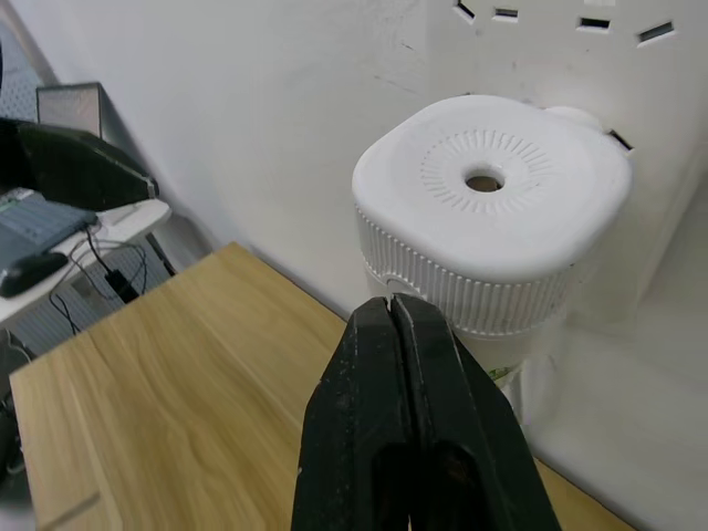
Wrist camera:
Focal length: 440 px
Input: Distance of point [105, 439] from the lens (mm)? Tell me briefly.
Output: Point [105, 439] lies at roughly 390 mm from the camera.
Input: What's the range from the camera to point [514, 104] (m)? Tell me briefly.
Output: Along the camera's viewing axis, point [514, 104] is 0.116 m out.
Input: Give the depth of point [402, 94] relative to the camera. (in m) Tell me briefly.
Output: Seen from the camera, point [402, 94] lies at a depth of 0.208 m.
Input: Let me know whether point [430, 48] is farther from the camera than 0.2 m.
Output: No.
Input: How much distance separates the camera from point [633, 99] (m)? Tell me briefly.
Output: Point [633, 99] lies at roughly 0.108 m from the camera.
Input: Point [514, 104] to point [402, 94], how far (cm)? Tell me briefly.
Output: Point [514, 104] and point [402, 94] sit about 10.2 cm from each other.
